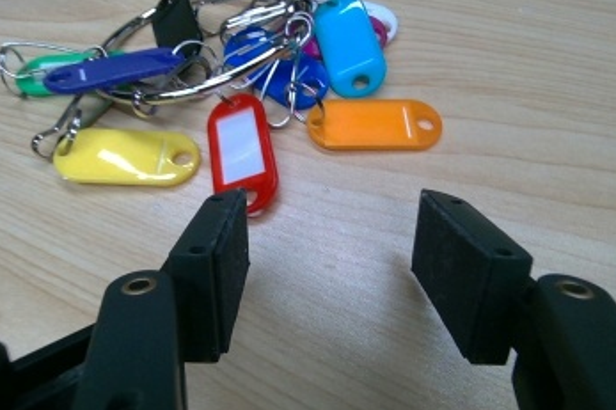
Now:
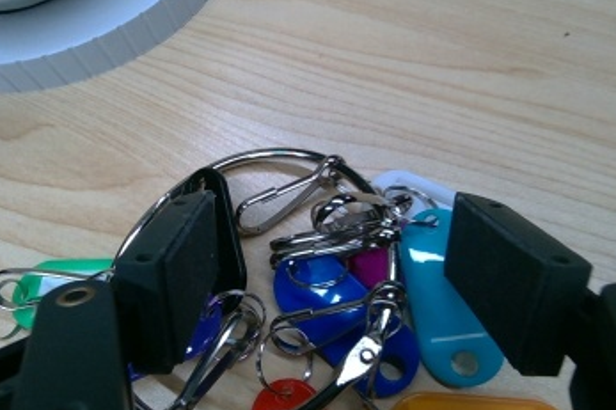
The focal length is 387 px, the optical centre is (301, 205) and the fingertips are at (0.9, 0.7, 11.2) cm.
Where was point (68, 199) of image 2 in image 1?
[59, 27]
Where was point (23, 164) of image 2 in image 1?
[20, 10]
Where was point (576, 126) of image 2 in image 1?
out of view
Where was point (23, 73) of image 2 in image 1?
out of view
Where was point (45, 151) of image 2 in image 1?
[38, 2]
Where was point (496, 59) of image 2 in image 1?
out of view
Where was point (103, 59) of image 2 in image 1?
out of view
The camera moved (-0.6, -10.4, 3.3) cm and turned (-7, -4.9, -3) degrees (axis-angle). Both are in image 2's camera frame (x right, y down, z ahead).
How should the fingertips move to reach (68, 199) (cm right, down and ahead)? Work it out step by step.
Match in image 1: (59, 27)
Lens distortion: small
Without the rotation = (59, 27) rotated by (7, 4.9, 3) degrees = (99, -36)
Parallax in y = -36 - 199 = -235 px
Pixels from centre = -36 - 205 = -241 px
Depth = (focal length * move down - pixels from centre * move ahead) / parallax = (387 * (-10.4) - (-241) * 3.3) / (-235) = (-4024.8 - (-795.3)) / (-235) = -3229.5 / (-235) = 13.7 cm
Right of the camera = (x - centre x) * depth / focal length = (68 - 301) * 13.7 / 387 = -8.2 cm
Down from the camera = (y - centre y) * depth / focal length = (199 - 205) * 13.7 / 387 = -0.2 cm
Offset = (right, down, depth) - fingertips = (-8.2, -0.2, 13.7) - (0.9, 0.7, 11.2) = (-9.1, -0.9, 2.5) cm
Between the fingers? no
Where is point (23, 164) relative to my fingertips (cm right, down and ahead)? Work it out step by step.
Match in image 1: (20, 10)
Lens distortion: small
Without the rotation = (20, 10) rotated by (7, 4.9, 3) degrees = (61, -54)
Parallax in y = -54 - 164 = -218 px
Pixels from centre = -54 - 205 = -259 px
Depth = (focal length * move down - pixels from centre * move ahead) / parallax = (387 * (-10.4) - (-259) * 3.3) / (-218) = (-4024.8 - (-854.7)) / (-218) = -3170.1 / (-218) = 14.5 cm
Right of the camera = (x - centre x) * depth / focal length = (23 - 301) * 14.5 / 387 = -10.4 cm
Down from the camera = (y - centre y) * depth / focal length = (164 - 205) * 14.5 / 387 = -1.5 cm
Offset = (right, down, depth) - fingertips = (-10.4, -1.5, 14.5) - (0.9, 0.7, 11.2) = (-11.3, -2.2, 3.3) cm
Between the fingers? no
